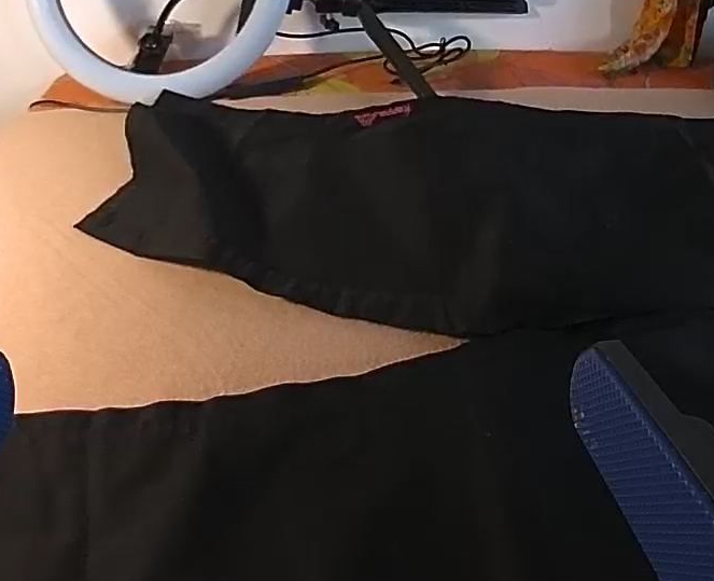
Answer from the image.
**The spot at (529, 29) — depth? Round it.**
61 centimeters

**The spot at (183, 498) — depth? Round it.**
30 centimeters

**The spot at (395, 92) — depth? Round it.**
57 centimeters

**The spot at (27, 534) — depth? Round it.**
28 centimeters

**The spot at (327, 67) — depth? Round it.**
61 centimeters

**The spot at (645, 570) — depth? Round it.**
26 centimeters

